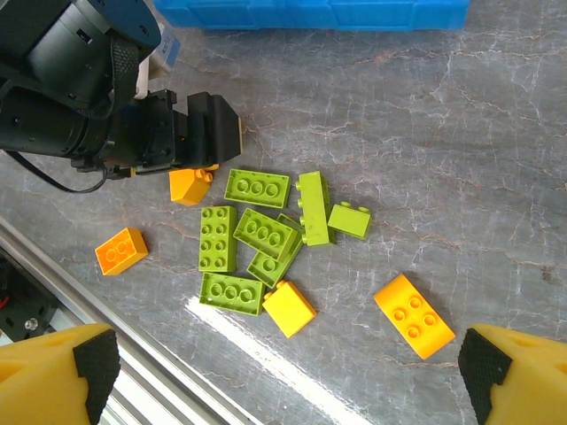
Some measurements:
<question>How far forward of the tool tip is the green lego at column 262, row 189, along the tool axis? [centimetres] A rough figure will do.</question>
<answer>Looks like 25 cm.</answer>
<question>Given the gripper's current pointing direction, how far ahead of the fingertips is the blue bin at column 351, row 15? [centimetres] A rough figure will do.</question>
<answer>Looks like 29 cm.</answer>
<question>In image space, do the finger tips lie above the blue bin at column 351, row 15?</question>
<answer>No.</answer>
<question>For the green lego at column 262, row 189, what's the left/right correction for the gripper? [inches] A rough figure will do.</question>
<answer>For the green lego at column 262, row 189: 1 in left.</answer>
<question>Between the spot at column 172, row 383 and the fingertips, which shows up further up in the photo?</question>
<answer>In the photo, the fingertips appear further up.</answer>
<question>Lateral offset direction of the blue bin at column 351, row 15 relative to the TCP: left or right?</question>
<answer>The answer is right.</answer>
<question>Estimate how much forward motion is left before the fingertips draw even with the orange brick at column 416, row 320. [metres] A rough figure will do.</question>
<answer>0.14 m.</answer>
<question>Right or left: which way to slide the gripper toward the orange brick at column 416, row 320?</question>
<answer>Should be right.</answer>
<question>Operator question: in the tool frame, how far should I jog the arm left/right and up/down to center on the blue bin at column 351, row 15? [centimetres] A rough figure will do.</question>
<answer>Go 6 cm right and 9 cm up.</answer>
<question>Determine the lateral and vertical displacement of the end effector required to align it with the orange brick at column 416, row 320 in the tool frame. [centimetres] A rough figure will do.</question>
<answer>Go 10 cm right and 12 cm down.</answer>
